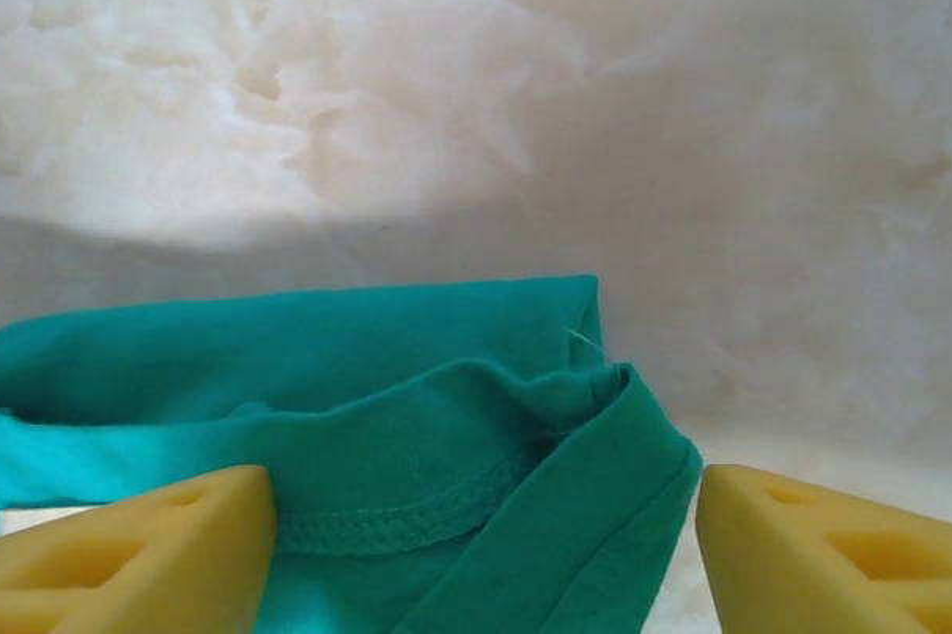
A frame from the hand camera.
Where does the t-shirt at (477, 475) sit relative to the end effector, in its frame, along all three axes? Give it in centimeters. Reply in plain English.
Roughly 0.2 cm to the left, 0.4 cm up and 0.1 cm forward.
